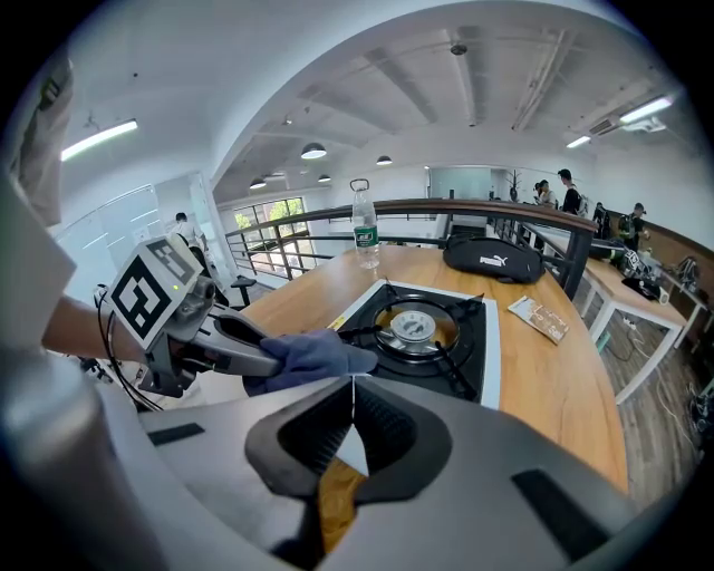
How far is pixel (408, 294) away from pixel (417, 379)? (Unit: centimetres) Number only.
18.0
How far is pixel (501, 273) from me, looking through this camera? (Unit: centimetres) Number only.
44.6
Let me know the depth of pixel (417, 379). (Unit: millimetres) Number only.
173
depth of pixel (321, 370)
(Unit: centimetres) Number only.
18.1
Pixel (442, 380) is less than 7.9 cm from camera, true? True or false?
False
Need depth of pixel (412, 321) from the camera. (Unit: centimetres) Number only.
26.7
